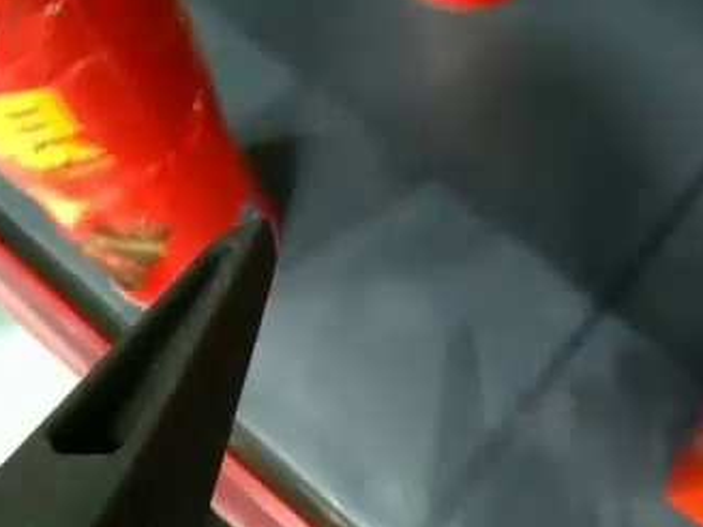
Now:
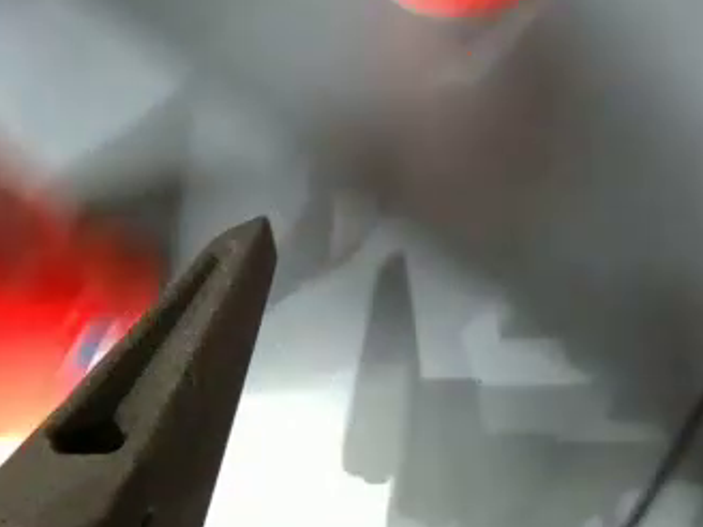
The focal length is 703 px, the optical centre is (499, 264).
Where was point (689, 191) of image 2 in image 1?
[618, 139]
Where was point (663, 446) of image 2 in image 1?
[584, 311]
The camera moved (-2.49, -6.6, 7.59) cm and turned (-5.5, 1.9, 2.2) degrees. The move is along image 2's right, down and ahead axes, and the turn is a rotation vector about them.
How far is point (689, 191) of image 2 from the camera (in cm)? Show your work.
Same point in image 1: (618, 139)
Lens distortion: small
With the camera's turn undone = (618, 139) rotated by (5.5, -1.9, -2.2) degrees = (590, 65)
Parallax in y = 65 − 191 = -126 px
Pixels from centre = 65 − 264 = -199 px
Depth = (focal length × move down − pixels from centre × move ahead) / parallax = (703 × (-6.6) − (-199) × 7.59) / (-126) = (-4639.8 − (-1510.41)) / (-126) = -3129.39 / (-126) = 24.8 cm
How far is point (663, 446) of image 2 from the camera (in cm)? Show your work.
Same point in image 1: (584, 311)
Lens distortion: small
With the camera's turn undone = (584, 311) rotated by (5.5, -1.9, -2.2) degrees = (561, 241)
Parallax in y = 241 − 446 = -205 px
Pixels from centre = 241 − 264 = -23 px
Depth = (focal length × move down − pixels from centre × move ahead) / parallax = (703 × (-6.6) − (-23) × 7.59) / (-205) = (-4639.8 − (-174.57)) / (-205) = -4465.23 / (-205) = 21.8 cm
